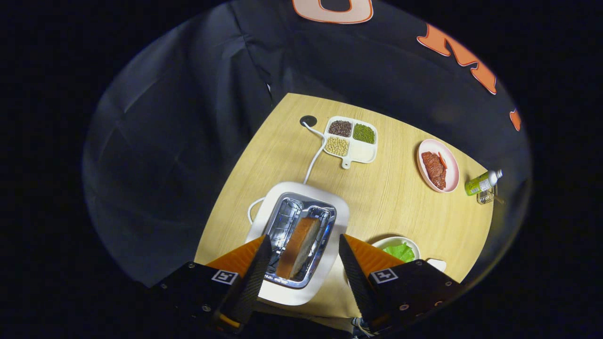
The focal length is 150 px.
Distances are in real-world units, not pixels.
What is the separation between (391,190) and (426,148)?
0.782 feet

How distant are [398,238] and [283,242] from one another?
11.11 inches

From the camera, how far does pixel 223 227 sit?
360 mm

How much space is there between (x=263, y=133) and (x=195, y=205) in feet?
2.015

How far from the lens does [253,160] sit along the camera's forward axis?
437 mm

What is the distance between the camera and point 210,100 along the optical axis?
56.6 centimetres

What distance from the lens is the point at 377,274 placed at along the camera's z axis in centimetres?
6.5

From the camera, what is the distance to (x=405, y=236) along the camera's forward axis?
31.4 cm

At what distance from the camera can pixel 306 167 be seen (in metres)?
0.412

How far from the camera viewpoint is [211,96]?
21.72 inches

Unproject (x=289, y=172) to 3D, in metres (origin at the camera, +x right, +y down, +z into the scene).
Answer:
(-0.045, -0.011, 0.412)

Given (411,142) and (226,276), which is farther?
(411,142)

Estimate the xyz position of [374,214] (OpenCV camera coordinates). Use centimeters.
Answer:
(17.1, 11.1, 34.9)

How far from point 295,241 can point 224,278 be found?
89 millimetres

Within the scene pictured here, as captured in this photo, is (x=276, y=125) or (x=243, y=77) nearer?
(x=276, y=125)

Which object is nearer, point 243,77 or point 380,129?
point 380,129

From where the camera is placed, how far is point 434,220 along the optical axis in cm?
31.7

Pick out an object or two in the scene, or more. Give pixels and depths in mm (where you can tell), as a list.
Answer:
- pink plate (438, 165): 348 mm
- light wooden table (391, 197): 361 mm
- small white bowl (393, 242): 294 mm
- white cord (313, 162)
- white toaster (301, 240): 141 mm
- small green bottle (483, 182)
